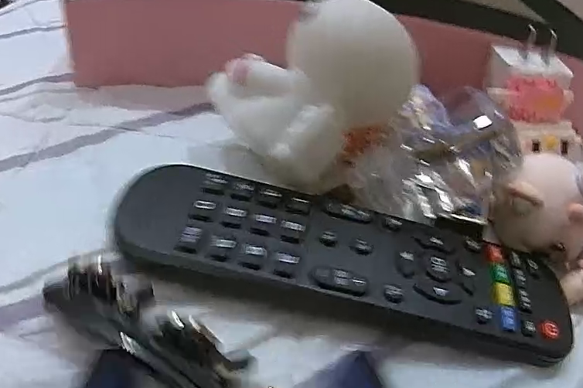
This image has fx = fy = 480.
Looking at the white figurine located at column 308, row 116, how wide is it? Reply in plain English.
My estimate is 4.4 cm.
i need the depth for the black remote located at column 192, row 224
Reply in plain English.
I'd estimate 13.5 cm.
